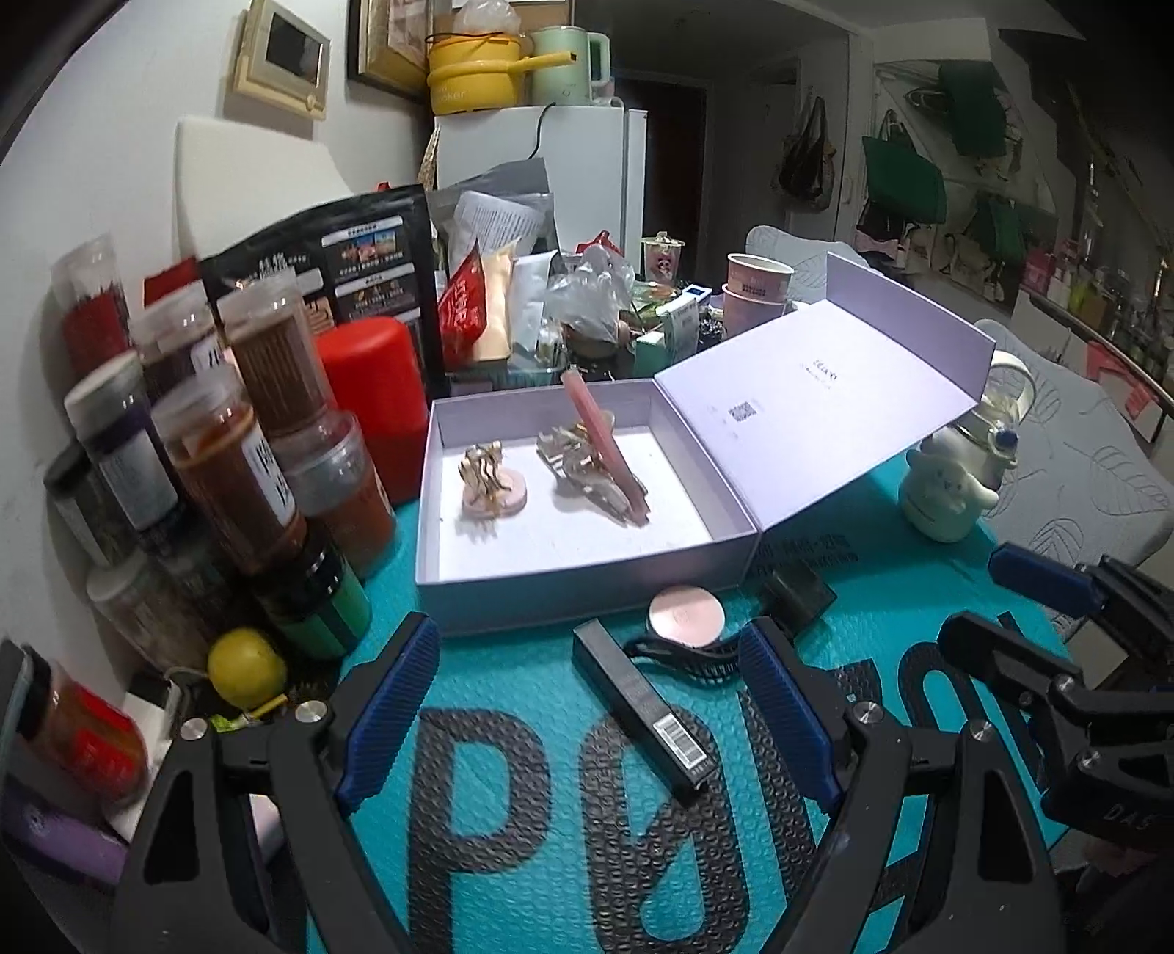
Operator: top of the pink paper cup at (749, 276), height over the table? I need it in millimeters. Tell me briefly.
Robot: It reaches 172mm.
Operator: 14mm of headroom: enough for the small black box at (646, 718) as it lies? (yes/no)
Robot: No.
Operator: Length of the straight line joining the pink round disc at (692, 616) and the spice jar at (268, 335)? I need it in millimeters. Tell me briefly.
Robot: About 322mm, straight-line.
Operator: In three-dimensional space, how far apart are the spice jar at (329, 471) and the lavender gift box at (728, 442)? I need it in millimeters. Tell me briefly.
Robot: Looks like 293mm.
